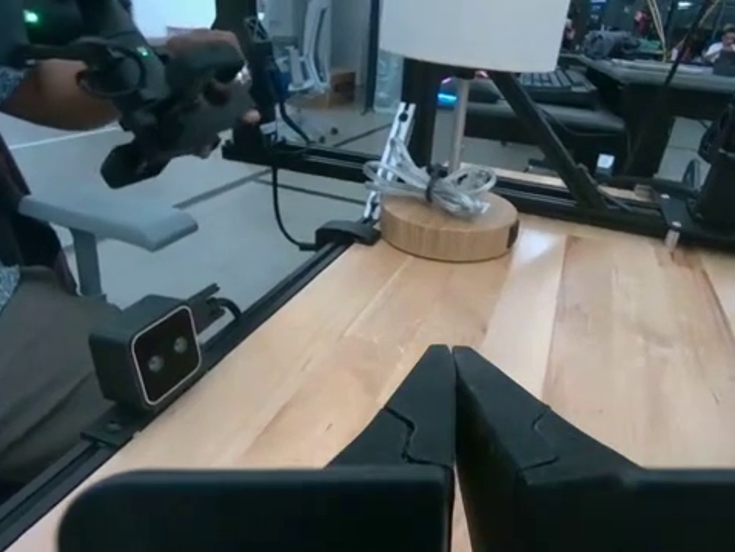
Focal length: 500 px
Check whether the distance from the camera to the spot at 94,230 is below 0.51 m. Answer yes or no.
No
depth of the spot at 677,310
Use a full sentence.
In camera coordinates, the spot at 677,310 has a depth of 40.1 cm.
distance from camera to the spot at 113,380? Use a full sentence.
From the lens, the spot at 113,380 is about 26.6 cm away.
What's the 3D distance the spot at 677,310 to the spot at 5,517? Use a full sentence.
A straight line from the spot at 677,310 to the spot at 5,517 would be 45.8 cm long.
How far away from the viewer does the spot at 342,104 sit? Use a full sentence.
From the lens, the spot at 342,104 is about 508.6 cm away.
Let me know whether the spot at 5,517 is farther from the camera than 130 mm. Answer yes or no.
Yes
